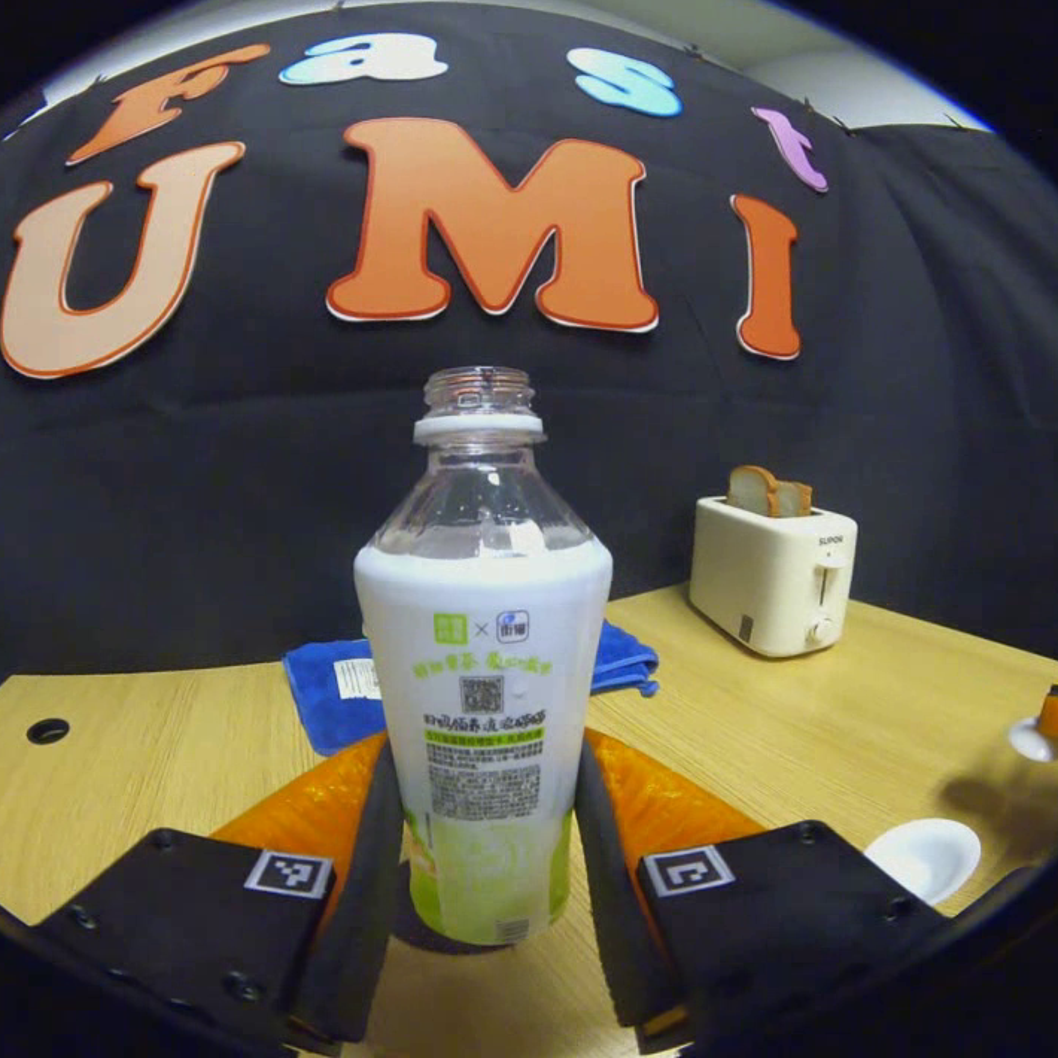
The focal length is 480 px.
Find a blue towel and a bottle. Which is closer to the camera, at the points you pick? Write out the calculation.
Blue towel: pixel (333, 683), depth ≈ 41.8 cm
Bottle: pixel (485, 568), depth ≈ 9.2 cm
Depths: 9.2 < 41.8
Closer: bottle
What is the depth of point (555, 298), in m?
0.474
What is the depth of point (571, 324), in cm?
49.0
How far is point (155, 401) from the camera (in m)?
0.383
